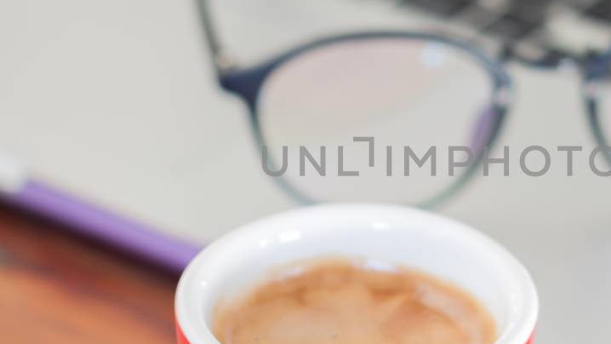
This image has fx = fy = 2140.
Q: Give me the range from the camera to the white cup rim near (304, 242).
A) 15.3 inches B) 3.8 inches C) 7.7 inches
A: A)
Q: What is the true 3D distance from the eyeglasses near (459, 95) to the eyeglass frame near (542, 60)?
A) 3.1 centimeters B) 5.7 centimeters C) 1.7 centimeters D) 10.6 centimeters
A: A)
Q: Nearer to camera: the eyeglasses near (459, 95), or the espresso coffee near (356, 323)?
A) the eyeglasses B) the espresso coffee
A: B)
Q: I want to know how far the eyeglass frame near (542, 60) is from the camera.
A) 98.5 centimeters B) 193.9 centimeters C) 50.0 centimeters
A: C)
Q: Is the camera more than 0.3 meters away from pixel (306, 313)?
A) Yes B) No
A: A)
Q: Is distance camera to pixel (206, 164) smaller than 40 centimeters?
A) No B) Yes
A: A)
